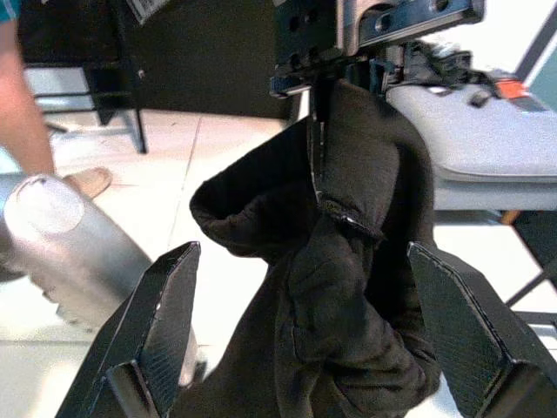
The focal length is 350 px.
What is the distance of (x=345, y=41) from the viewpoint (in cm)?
13.8

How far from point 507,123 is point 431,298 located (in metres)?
1.085

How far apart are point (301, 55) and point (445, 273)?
4.27 inches

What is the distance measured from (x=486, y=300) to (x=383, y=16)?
0.107 meters

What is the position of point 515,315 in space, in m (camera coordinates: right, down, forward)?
(0.052, 0.024, 0.076)

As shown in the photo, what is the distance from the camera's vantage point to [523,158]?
885 mm

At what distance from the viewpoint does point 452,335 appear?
0.086m

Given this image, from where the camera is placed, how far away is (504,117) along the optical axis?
0.988m

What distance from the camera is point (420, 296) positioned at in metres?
0.107

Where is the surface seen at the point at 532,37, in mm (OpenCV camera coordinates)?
(812, -528, 1116)

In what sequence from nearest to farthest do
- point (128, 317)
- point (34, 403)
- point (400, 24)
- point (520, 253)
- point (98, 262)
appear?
1. point (128, 317)
2. point (400, 24)
3. point (98, 262)
4. point (34, 403)
5. point (520, 253)

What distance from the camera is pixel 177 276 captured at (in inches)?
3.62

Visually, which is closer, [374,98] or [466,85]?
[374,98]

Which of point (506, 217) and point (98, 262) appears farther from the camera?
point (506, 217)

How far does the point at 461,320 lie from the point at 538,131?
112.2cm

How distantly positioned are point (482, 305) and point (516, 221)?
1281 millimetres

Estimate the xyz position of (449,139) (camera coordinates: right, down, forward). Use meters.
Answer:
(0.450, -0.168, 0.913)

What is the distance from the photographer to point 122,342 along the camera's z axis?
0.232ft

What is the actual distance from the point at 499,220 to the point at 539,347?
4.169ft

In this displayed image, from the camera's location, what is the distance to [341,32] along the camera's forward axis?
0.135m

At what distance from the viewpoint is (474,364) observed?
76 mm

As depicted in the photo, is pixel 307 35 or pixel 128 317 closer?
pixel 128 317

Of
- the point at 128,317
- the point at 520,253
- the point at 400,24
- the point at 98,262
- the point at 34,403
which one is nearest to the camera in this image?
the point at 128,317
